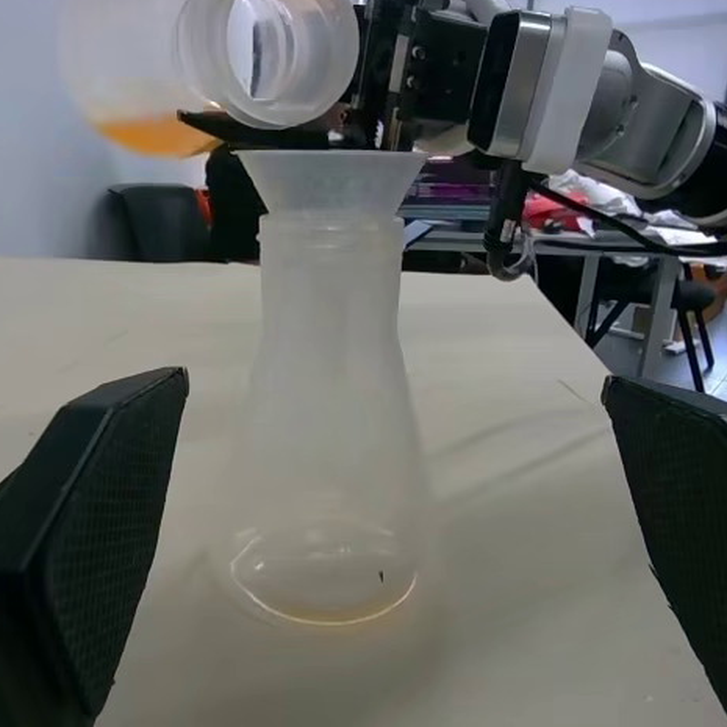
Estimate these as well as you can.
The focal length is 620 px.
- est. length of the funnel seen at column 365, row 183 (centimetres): 4.2
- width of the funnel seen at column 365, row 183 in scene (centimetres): 1.5
